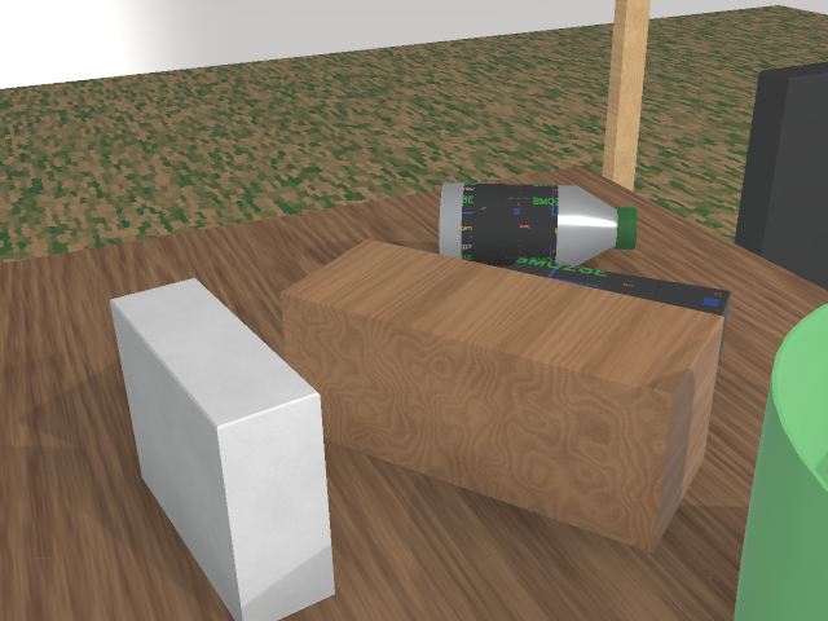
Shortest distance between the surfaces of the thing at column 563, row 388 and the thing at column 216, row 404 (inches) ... 1.5
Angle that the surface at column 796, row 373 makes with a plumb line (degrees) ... 0
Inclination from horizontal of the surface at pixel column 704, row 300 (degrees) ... 0
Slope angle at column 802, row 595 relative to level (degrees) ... 89
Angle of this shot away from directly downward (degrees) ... 63
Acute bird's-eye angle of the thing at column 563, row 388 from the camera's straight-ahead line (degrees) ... 59
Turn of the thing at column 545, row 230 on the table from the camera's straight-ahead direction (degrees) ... 83
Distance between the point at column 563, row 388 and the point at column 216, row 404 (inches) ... 5.7
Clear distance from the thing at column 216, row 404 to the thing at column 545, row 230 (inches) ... 9.2
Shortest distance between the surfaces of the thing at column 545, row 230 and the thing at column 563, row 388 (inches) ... 5.0
